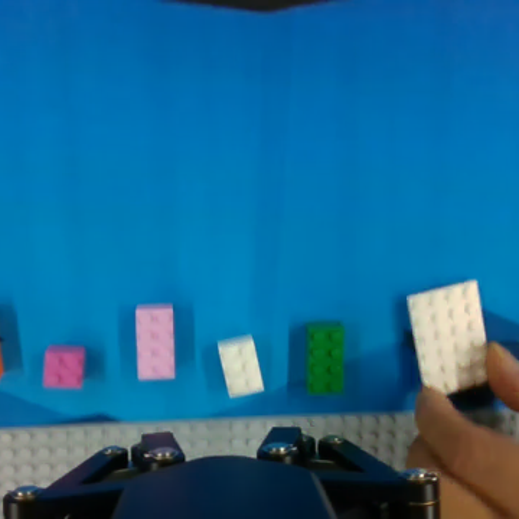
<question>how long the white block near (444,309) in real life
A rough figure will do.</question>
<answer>It comes to about 2 in.</answer>
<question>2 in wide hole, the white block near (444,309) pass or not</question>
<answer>Yes.</answer>
